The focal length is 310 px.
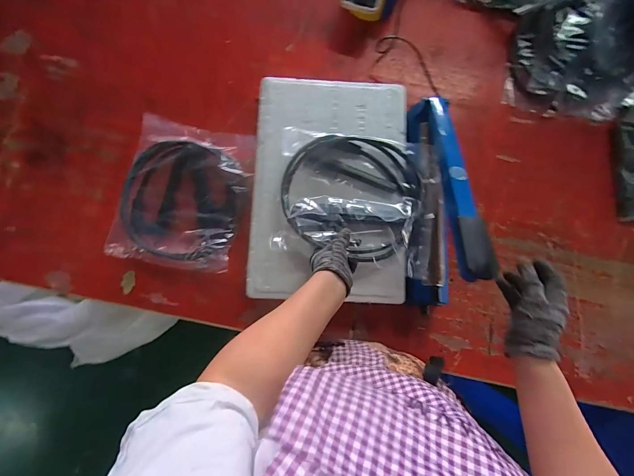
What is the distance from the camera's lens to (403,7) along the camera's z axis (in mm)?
717

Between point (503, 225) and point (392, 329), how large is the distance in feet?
1.030

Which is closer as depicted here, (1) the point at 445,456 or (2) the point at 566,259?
(1) the point at 445,456

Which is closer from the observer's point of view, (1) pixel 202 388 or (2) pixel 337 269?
(1) pixel 202 388

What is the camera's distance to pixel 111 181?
628 mm

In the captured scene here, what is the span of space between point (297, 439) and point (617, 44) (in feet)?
3.130

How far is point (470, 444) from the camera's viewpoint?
0.245m

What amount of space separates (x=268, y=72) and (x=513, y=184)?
582mm

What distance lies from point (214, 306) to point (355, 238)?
30.2 centimetres

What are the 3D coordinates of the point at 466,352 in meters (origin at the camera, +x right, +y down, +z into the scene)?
(0.286, 0.220, 0.603)

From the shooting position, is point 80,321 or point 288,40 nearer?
point 288,40

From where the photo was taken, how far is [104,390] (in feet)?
4.699

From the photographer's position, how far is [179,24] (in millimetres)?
705

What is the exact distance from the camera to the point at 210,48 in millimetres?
694

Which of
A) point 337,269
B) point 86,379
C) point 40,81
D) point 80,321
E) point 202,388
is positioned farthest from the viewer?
point 86,379

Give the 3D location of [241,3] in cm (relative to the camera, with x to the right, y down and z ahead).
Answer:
(-17.5, -54.3, 72.9)

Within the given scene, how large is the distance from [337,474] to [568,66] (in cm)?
83.7

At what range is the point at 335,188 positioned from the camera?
1.915ft

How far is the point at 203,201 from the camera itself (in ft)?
2.054

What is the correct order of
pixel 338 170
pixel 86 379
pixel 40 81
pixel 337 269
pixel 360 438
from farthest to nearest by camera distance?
pixel 86 379 → pixel 40 81 → pixel 338 170 → pixel 337 269 → pixel 360 438

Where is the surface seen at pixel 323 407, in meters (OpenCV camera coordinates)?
(0.005, 0.125, 0.231)

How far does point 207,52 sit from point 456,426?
2.604ft

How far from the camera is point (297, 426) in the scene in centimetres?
20.7
